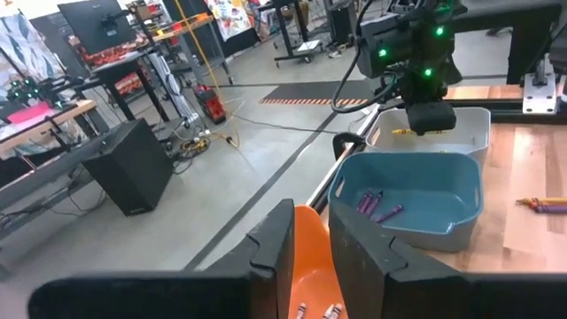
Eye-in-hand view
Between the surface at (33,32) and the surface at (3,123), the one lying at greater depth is the surface at (33,32).
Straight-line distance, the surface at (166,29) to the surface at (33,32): 146 cm.
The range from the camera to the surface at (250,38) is 566 cm.
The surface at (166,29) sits 354 cm from the camera.
